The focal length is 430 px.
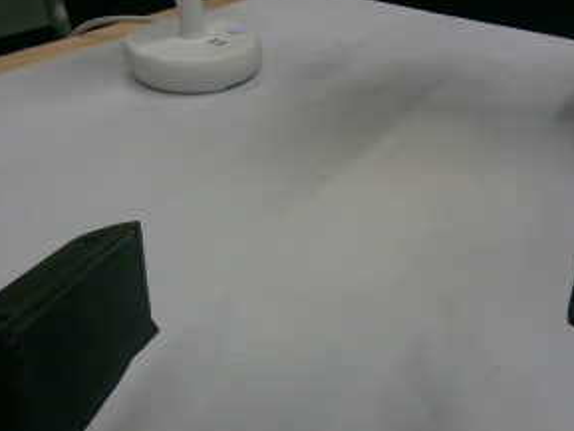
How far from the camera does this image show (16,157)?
29.3cm

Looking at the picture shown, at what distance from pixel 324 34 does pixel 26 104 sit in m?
0.30

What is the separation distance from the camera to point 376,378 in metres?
0.17

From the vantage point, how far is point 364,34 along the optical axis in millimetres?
486

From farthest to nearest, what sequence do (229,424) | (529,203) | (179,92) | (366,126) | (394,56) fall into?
(394,56), (179,92), (366,126), (529,203), (229,424)

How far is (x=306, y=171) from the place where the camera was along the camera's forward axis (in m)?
0.28

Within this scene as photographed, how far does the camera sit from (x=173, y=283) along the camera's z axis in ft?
0.69

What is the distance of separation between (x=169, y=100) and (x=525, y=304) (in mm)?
296

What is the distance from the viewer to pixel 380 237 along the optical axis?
0.23 m

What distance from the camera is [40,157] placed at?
29.3 centimetres

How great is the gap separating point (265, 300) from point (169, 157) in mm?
138

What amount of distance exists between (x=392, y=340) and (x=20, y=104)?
0.33 metres

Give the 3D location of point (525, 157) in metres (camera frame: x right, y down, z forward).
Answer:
(0.170, -0.041, 0.295)

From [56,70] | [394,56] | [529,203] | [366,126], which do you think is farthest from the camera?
[394,56]

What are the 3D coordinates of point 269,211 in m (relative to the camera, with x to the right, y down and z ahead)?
(-0.010, -0.002, 0.250)

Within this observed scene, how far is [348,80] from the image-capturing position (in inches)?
15.43

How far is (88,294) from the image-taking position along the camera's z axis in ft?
0.24

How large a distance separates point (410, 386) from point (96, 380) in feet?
0.42

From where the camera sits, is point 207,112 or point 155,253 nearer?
point 155,253

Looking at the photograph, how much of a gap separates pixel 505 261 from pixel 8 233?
0.861 feet

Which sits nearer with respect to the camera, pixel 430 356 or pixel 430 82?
pixel 430 356

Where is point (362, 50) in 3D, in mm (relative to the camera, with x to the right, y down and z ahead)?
(80, -173, 450)

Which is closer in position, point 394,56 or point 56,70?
point 56,70
